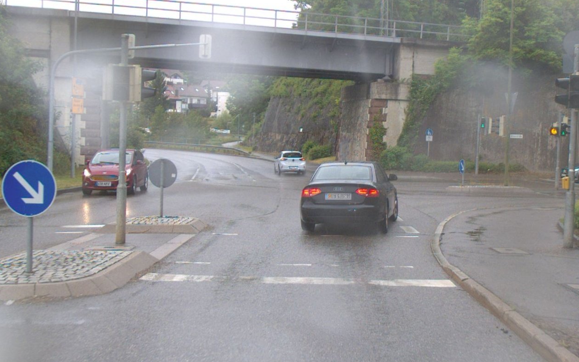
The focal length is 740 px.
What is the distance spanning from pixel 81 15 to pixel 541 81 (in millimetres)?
27194

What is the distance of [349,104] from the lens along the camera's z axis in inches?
2109

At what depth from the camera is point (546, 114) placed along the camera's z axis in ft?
141

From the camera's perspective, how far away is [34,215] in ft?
27.6

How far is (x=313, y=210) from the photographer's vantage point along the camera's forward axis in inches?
557

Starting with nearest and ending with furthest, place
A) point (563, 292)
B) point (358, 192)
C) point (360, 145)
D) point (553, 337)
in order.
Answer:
point (553, 337) → point (563, 292) → point (358, 192) → point (360, 145)

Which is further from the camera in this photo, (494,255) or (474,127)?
(474,127)

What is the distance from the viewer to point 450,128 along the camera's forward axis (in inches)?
1801

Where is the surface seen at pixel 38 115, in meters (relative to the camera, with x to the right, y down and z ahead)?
(-11.50, -2.88, 34.97)

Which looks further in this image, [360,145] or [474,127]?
[360,145]

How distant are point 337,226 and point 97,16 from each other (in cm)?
3364

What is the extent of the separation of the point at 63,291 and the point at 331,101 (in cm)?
5854

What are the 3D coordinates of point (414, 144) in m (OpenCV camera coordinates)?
(7.99, -2.19, 47.17)

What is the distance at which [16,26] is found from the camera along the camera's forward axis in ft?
142

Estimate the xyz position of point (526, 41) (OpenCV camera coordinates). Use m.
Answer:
(13.61, -7.63, 41.82)

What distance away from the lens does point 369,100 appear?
159ft

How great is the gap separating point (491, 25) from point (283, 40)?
13.0m

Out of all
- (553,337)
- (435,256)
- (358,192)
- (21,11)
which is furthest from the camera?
(21,11)

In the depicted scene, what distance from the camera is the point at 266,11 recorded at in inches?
1796

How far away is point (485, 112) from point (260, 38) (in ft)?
48.0

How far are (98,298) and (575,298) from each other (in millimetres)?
5146

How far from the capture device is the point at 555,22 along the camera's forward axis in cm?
4249

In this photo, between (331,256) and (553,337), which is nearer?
(553,337)
